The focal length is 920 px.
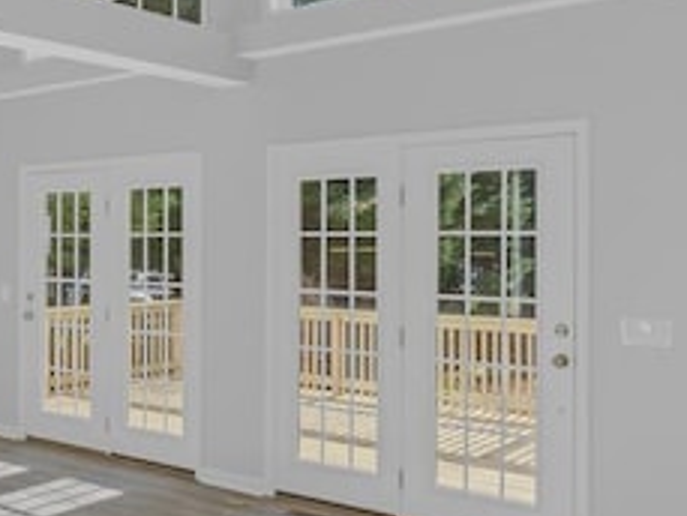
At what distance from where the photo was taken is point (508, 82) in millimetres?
4424

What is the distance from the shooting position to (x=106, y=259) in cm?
614

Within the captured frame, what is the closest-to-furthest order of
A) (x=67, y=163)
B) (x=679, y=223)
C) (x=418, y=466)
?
(x=679, y=223) < (x=418, y=466) < (x=67, y=163)

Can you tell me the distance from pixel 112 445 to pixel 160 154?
79.2 inches

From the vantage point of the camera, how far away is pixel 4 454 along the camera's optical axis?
6181 millimetres

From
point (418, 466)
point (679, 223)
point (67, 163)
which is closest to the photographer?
point (679, 223)

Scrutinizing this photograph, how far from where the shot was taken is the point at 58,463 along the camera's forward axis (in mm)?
5946

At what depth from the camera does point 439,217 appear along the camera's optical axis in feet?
15.4

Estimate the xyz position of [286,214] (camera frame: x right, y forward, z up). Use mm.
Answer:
(-337, 5245, 249)

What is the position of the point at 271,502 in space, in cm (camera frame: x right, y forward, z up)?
(-42, 519, -139)

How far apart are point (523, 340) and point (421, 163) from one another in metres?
1.04

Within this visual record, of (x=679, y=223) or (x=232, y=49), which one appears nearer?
(x=679, y=223)

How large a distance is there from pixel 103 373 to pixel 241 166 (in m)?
1.86

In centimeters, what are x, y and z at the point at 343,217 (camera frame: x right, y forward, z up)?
(-1, 505, 22)

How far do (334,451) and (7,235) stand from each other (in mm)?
3235

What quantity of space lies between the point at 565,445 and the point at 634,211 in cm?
112

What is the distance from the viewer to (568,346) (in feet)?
14.0

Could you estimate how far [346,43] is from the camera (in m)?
4.93

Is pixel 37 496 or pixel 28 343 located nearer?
pixel 37 496

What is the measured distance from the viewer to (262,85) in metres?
5.33

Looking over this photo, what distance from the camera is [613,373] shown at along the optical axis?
4.14 metres

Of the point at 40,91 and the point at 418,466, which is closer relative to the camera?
the point at 418,466

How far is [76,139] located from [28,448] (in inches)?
87.0
